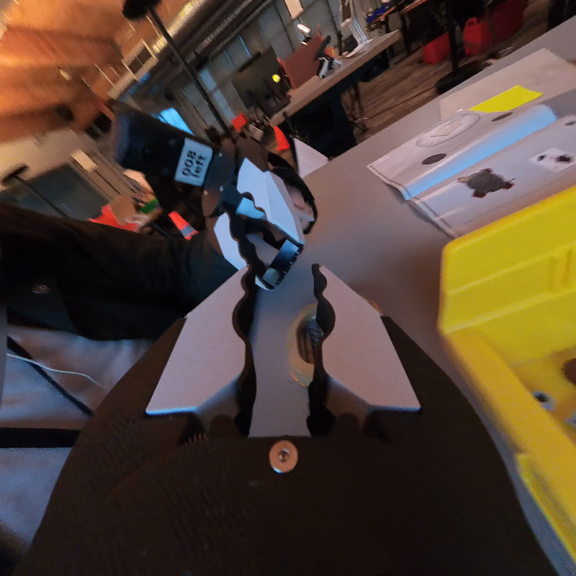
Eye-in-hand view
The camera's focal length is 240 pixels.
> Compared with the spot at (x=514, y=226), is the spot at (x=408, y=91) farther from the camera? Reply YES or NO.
YES
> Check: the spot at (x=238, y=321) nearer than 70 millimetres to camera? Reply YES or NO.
NO
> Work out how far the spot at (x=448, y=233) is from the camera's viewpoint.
251 millimetres
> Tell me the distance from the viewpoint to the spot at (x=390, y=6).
4169 millimetres
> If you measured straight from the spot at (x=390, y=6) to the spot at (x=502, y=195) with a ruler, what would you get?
6359 millimetres
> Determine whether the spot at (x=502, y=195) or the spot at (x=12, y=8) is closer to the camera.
The spot at (x=502, y=195)
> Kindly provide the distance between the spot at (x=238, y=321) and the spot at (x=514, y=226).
123 millimetres
